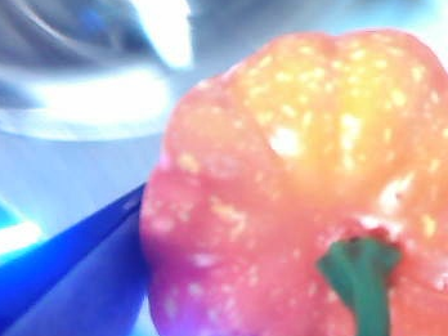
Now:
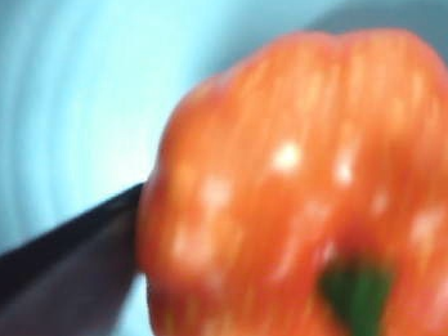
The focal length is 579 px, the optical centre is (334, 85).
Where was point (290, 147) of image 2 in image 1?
moved
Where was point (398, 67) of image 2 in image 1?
moved
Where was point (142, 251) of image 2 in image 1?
on the gripper
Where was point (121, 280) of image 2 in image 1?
on the gripper
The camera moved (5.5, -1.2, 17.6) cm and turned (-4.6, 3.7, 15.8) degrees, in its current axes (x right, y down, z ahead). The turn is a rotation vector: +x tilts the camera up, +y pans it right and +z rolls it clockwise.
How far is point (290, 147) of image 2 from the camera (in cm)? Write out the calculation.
Match in image 1: it moved, so can't triangulate
Depth: about 9.9 cm
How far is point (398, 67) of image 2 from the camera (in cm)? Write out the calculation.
Match in image 1: it moved, so can't triangulate
Depth: about 10.6 cm
